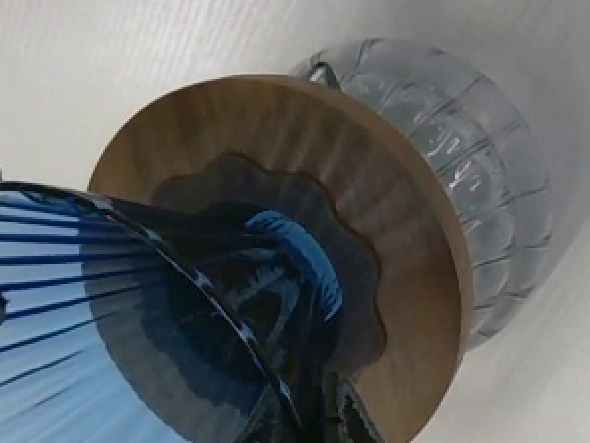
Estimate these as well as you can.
The camera is separated from the spot at (366,310) by seventeen centimetres.
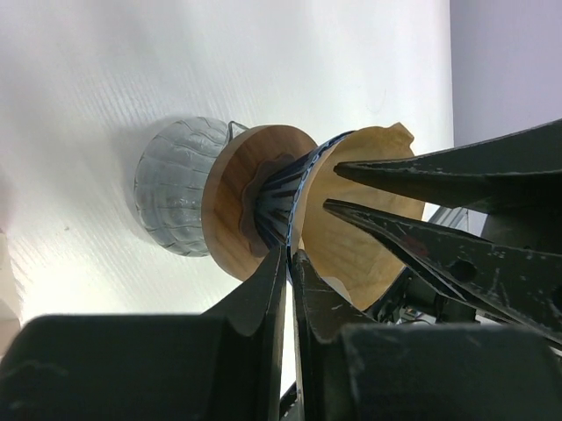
The camera is separated from the spot at (398,174) by fifteen centimetres.
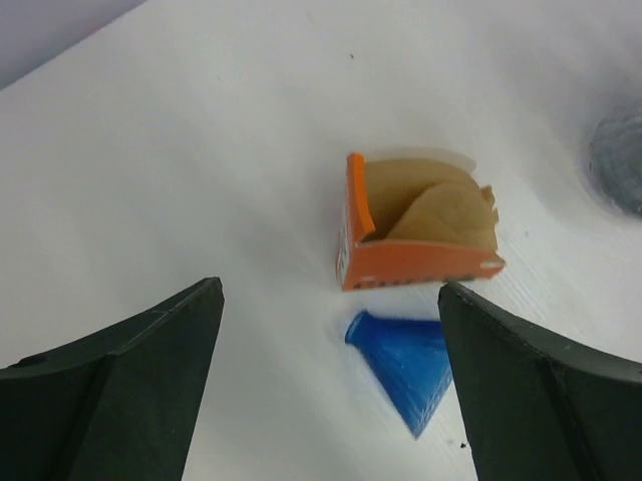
The camera is separated from the spot at (55,87) by thirty-five centimetres.
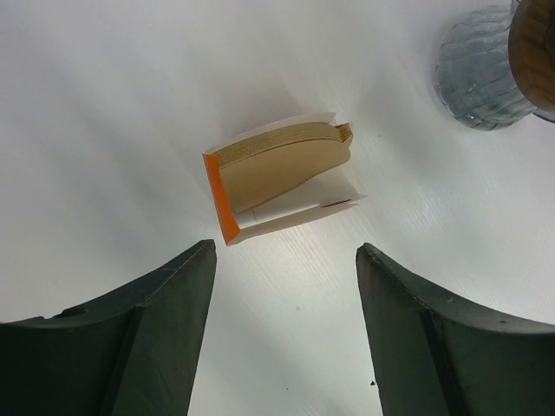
The camera is separated from the spot at (376,175) by thirty-three centimetres.
